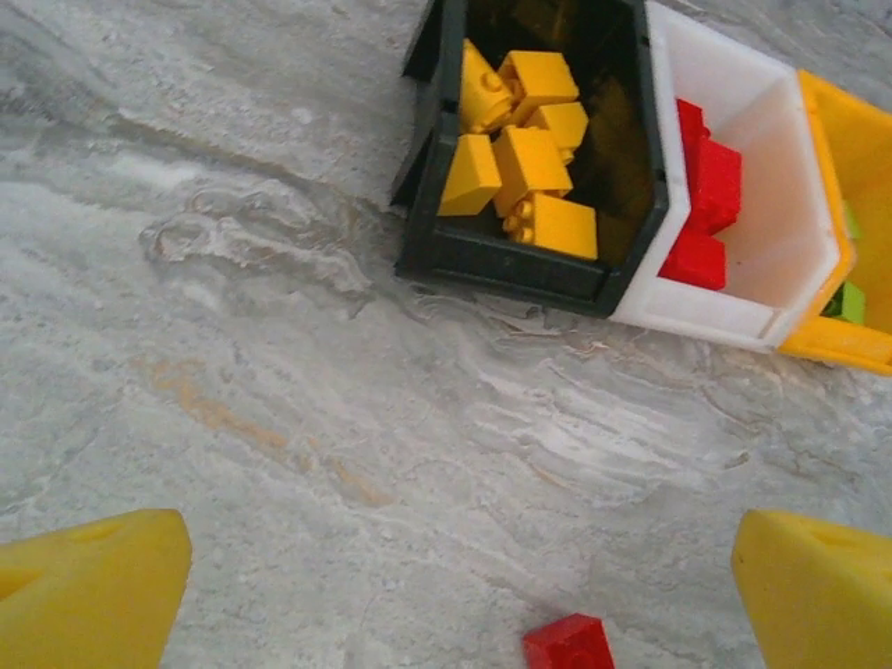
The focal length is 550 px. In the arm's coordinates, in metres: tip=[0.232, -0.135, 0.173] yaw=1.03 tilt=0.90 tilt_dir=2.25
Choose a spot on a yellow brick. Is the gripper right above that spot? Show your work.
Yellow brick: pixel (471, 184)
Where the gripper would land: (310, 546)
Gap right in the image ≈ 0.059 m
Gap up in the image ≈ 0.175 m
Image right, in the arm's axes = (cos(yaw), sin(yaw)) = (cos(1.03), sin(1.03)) = (0.515, 0.857)
Image up, in the arm's axes = (-sin(yaw), cos(yaw)) = (-0.857, 0.515)
Move = gap right × image right + gap up × image up = 0.059 × (0.515, 0.857) + 0.175 × (-0.857, 0.515) = (-0.120, 0.141) m
New position = tip + move = (0.232, -0.135) + (-0.120, 0.141) = (0.112, 0.006) m
Length of the move = √((-0.120)² + 0.141²) = 0.185 m
Lined up (within 0.02 m)? 0.185 ≥ 0.02, so no
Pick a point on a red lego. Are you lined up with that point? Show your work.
Red lego: pixel (572, 641)
Where the gripper would land: (310, 546)
Gap right in the image ≈ 0.113 m
Gap up in the image ≈ -0.039 m
Image right, in the arm's axes = (cos(yaw), sin(yaw)) = (cos(1.03), sin(1.03)) = (0.515, 0.857)
Image up, in the arm's axes = (-sin(yaw), cos(yaw)) = (-0.857, 0.515)
Move = gap right × image right + gap up × image up = 0.113 × (0.515, 0.857) + (-0.039) × (-0.857, 0.515) = (0.092, 0.077) m
New position = tip + move = (0.232, -0.135) + (0.092, 0.077) = (0.324, -0.058) m
Length of the move = √(0.092² + 0.077²) = 0.120 m
Lined up (within 0.02 m)? 0.120 ≥ 0.02, so no
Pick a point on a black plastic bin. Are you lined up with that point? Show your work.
Black plastic bin: pixel (618, 173)
Where the gripper would land: (310, 546)
Gap right in the image ≈ 0.135 m
Gap up in the image ≈ 0.189 m
Image right, in the arm's axes = (cos(yaw), sin(yaw)) = (cos(1.03), sin(1.03)) = (0.515, 0.857)
Image up, in the arm's axes = (-sin(yaw), cos(yaw)) = (-0.857, 0.515)
Move = gap right × image right + gap up × image up = 0.135 × (0.515, 0.857) + 0.189 × (-0.857, 0.515) = (-0.092, 0.213) m
New position = tip + move = (0.232, -0.135) + (-0.092, 0.213) = (0.140, 0.078) m
Length of the move = √((-0.092)² + 0.213²) = 0.232 m
Lined up (within 0.02 m)? 0.232 ≥ 0.02, so no
